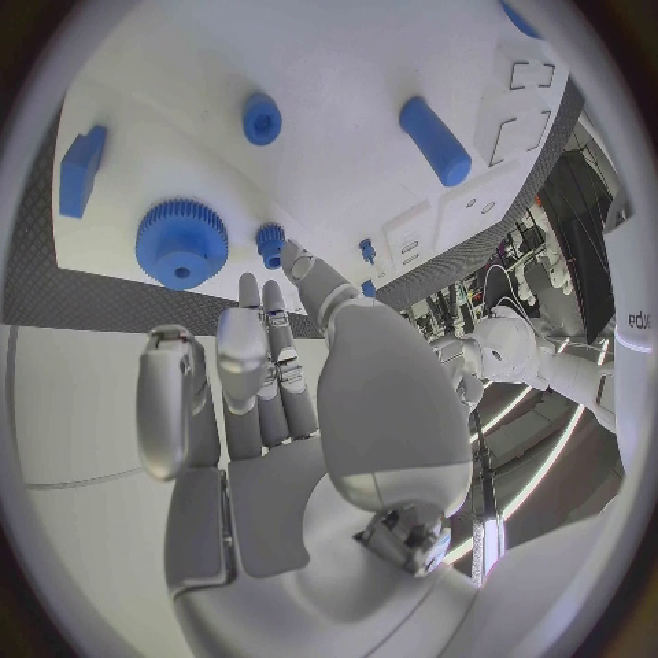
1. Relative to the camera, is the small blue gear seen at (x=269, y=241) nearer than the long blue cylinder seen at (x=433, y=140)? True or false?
false
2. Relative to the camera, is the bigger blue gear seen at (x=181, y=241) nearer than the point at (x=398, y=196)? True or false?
true
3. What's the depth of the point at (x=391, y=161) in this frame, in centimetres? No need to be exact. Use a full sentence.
The estimated depth of the point at (x=391, y=161) from the camera is 10 centimetres.
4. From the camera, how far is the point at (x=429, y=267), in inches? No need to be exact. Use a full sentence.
The point at (x=429, y=267) is at a depth of 13 inches.
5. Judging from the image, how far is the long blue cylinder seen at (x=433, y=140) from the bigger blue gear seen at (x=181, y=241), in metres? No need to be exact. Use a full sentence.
The Euclidean distance from the long blue cylinder seen at (x=433, y=140) to the bigger blue gear seen at (x=181, y=241) measures 0.13 metres.
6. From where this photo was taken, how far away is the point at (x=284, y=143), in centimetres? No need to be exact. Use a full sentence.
The camera is separated from the point at (x=284, y=143) by 7 centimetres.
